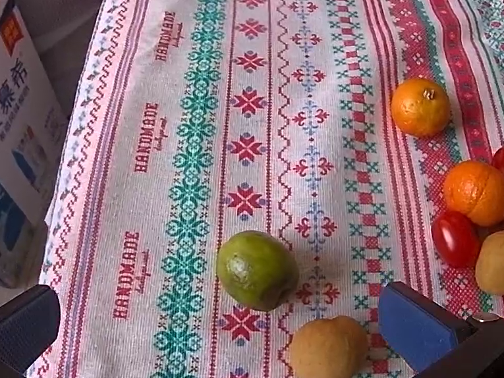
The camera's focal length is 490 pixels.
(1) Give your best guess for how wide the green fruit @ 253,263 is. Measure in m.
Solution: Best guess: 0.030 m.
